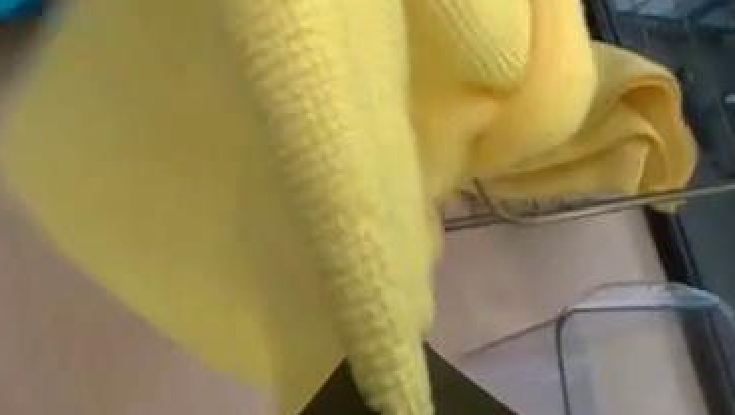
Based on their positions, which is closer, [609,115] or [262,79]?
[262,79]

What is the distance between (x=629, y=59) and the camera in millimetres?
395

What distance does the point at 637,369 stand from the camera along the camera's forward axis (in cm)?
47.7

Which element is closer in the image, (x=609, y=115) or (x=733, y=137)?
(x=609, y=115)

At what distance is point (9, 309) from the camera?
0.273m

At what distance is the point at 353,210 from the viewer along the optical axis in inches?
3.41

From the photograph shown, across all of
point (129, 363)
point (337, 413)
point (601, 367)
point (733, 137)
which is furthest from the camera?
point (733, 137)

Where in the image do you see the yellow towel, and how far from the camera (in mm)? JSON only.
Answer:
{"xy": [395, 407], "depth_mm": 77}

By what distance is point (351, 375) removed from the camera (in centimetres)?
8.8

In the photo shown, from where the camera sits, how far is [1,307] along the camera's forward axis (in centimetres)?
27.2

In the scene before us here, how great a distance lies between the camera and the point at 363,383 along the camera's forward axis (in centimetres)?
8.1

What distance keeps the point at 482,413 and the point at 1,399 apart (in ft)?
0.835

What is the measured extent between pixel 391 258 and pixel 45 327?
0.802 feet

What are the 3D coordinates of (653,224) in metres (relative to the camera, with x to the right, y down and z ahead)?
(0.233, 0.015, 0.544)

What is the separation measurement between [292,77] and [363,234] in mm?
23

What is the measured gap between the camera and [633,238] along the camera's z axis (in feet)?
1.723

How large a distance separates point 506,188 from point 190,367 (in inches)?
9.25

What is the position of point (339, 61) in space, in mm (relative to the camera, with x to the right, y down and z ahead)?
(-4, -20, 91)
